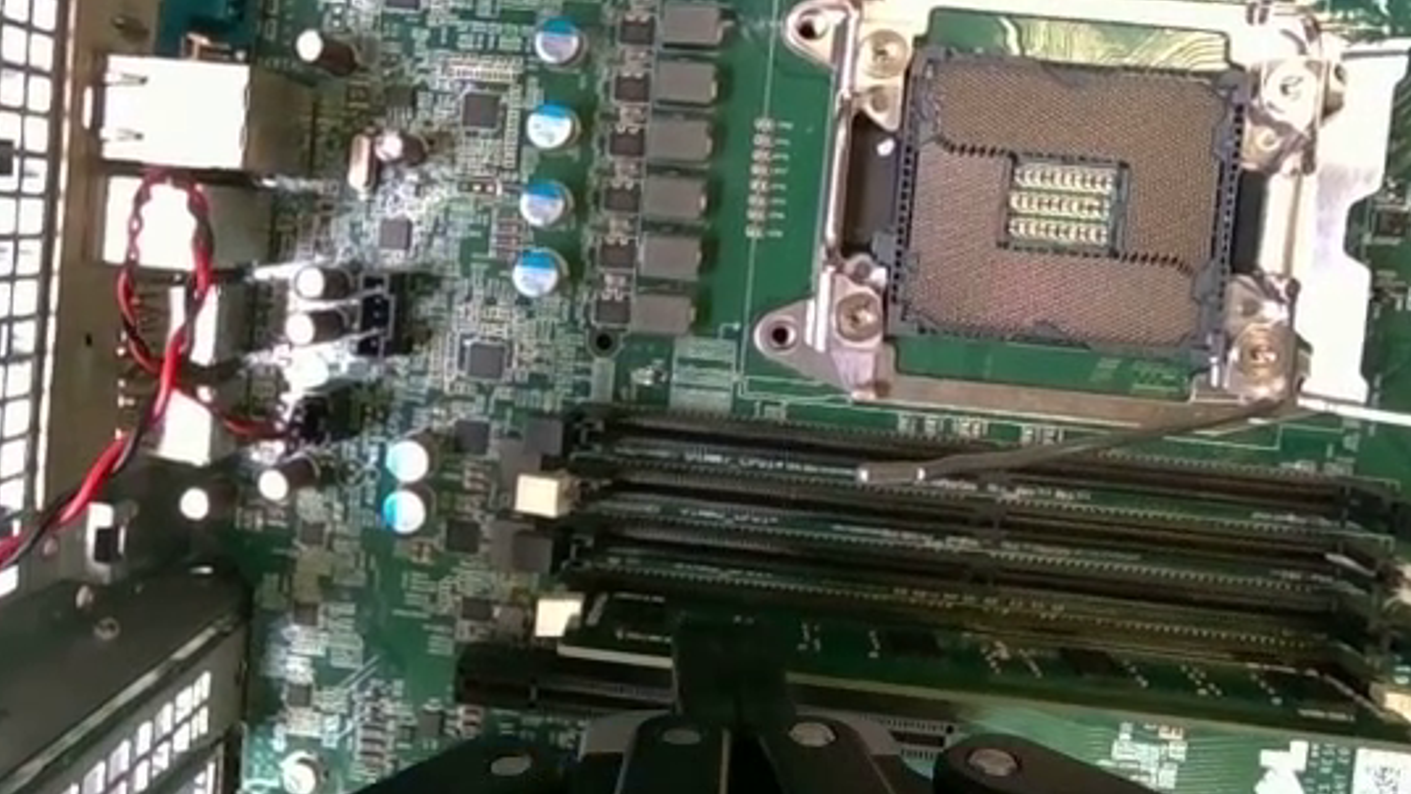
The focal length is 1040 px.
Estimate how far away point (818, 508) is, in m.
0.19
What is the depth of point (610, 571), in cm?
19.1
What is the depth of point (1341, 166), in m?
0.17
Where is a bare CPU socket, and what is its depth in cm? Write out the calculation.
Location: (1068, 195)
Edges: (896, 192), (1231, 215)
Span in the image = sqrt((1231 - 896)**2 + (215 - 192)**2) = 336 px
Actual span ~ 5.9 cm
Depth = focal length * actual span / span in the image = 1040 * 5.9 / 336 = 18.3 cm
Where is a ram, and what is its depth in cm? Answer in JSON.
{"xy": [991, 648], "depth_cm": 18.1}
